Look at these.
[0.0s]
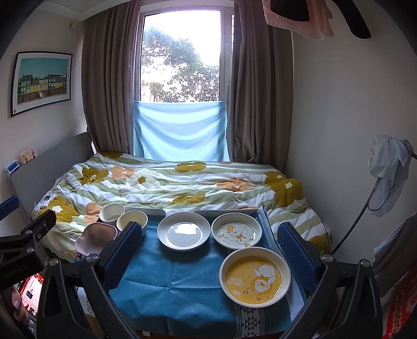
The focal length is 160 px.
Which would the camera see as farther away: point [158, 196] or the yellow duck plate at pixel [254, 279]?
Point [158, 196] is more distant.
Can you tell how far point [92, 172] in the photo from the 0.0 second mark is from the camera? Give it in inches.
Somewhere near 43.7 inches.
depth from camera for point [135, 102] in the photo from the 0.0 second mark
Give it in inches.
The camera is 54.9 inches from point [135, 102] in the photo from the 0.0 second mark.
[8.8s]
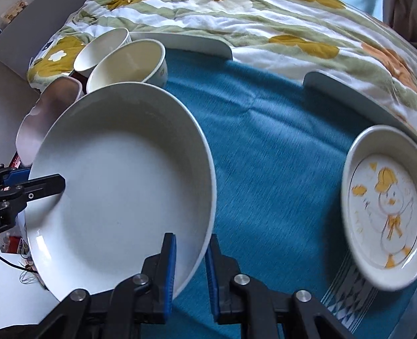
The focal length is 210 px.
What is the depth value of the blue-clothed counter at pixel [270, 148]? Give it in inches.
Its depth is about 7.9 inches.
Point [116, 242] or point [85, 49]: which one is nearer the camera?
Closer: point [116, 242]
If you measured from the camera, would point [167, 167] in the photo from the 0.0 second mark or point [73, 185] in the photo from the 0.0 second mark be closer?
point [73, 185] in the photo from the 0.0 second mark
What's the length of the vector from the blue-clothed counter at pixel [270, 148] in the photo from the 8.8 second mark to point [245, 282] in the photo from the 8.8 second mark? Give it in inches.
My estimate is 6.1 inches.
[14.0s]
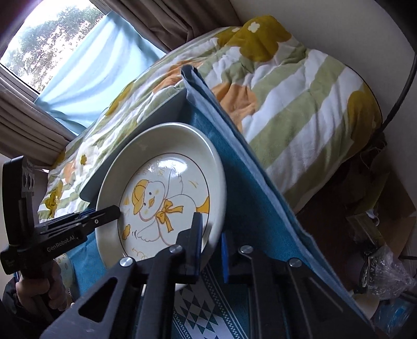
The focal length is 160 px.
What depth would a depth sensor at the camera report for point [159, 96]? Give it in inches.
Estimated at 18.4 inches.
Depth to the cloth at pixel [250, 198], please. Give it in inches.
I'd say 4.9 inches.
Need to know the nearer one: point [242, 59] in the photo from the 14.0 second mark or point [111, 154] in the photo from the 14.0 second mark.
Point [111, 154] in the photo from the 14.0 second mark is nearer the lens.
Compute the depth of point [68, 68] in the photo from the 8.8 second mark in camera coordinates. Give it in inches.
Point [68, 68] in the photo from the 8.8 second mark sits about 20.8 inches away.
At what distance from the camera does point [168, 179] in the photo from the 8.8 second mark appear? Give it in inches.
That's 5.1 inches.
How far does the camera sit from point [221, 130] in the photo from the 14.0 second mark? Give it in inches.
5.2 inches from the camera.
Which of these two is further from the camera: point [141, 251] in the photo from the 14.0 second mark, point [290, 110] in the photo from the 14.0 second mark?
The more distant is point [290, 110] in the photo from the 14.0 second mark.
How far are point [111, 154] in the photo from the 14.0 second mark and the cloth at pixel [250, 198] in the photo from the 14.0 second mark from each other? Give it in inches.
approx 7.3 inches
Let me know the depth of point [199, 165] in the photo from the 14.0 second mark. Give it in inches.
Somewhere near 5.7 inches.
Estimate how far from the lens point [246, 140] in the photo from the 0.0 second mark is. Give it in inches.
It's about 57.8 inches away.
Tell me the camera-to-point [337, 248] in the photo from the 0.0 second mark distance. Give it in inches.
Roughly 22.7 inches from the viewpoint.
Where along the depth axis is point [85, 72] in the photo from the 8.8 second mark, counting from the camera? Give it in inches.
Its depth is about 9.7 inches.
